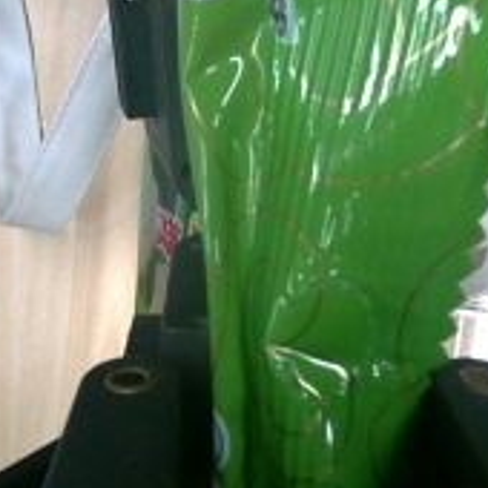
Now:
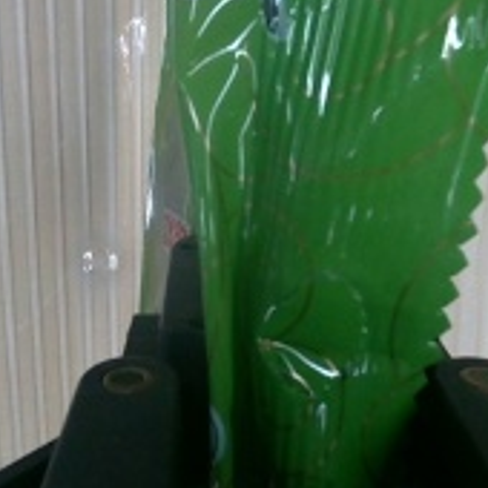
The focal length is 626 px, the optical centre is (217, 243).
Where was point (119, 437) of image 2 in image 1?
on the gripper
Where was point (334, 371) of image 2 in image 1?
moved
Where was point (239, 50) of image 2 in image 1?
moved
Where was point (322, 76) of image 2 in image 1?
moved
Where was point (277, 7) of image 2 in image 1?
moved
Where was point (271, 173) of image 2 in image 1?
moved
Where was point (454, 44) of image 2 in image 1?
moved
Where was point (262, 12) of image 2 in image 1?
moved
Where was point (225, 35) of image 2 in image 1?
moved
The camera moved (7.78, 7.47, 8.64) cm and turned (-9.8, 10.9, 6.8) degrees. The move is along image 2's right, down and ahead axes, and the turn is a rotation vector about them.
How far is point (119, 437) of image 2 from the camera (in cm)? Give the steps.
Match in image 1: it moves with the camera, so can't triangulate
Depth ≈ 6.3 cm
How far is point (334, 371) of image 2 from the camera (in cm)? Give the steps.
Match in image 1: it moved, so can't triangulate
Depth ≈ 7.0 cm
